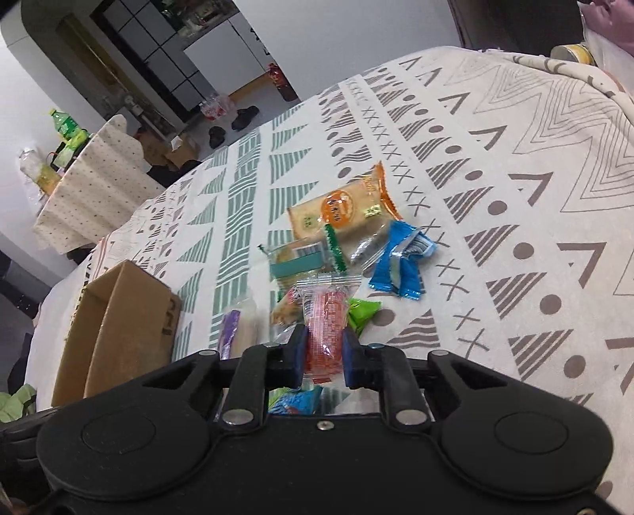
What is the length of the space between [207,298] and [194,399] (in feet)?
0.96

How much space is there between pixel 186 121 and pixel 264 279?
3386 millimetres

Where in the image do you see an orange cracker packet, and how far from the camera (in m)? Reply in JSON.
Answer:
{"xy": [340, 210], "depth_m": 0.236}

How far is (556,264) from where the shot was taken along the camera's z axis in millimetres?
166

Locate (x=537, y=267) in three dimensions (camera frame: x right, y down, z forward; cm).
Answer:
(15.4, 0.5, 17.4)

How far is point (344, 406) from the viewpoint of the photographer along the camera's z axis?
19.4 cm

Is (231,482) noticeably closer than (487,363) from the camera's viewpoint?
Yes

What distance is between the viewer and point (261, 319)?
276 mm

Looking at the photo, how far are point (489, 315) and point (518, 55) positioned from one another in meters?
0.39

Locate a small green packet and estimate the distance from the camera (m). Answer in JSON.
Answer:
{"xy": [362, 313], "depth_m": 0.220}

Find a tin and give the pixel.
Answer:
(572, 53)

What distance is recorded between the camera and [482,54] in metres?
0.32

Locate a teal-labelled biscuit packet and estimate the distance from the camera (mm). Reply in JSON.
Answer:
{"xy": [301, 261], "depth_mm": 238}

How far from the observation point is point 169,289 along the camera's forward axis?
0.33m

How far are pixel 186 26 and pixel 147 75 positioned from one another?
0.79 m

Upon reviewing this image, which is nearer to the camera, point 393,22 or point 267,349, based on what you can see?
point 267,349

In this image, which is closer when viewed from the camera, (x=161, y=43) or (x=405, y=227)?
(x=405, y=227)

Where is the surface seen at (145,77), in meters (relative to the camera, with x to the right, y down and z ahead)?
(-1.969, -2.000, 2.323)

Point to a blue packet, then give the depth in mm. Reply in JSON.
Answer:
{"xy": [400, 266], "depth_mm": 215}

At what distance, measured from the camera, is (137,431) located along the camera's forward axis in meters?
0.04

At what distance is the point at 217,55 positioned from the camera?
198.0 cm

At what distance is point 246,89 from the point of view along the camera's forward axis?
7.494 ft

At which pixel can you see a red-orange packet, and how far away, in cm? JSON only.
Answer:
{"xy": [327, 320], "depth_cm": 13.7}
